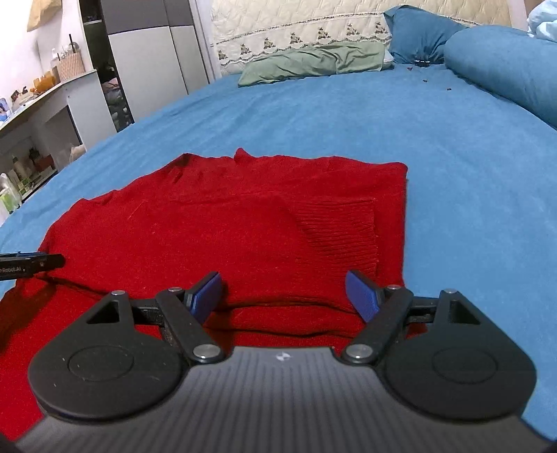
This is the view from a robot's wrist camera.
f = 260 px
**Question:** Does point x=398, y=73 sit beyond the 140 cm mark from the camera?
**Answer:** No

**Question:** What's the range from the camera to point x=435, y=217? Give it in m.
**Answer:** 0.155 m

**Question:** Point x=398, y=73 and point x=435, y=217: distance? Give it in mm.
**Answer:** 837 mm

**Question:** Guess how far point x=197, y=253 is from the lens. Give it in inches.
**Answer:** 6.2 in

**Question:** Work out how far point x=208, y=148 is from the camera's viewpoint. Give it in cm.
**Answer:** 38.4 cm

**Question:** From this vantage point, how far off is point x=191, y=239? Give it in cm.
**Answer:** 17.0 cm

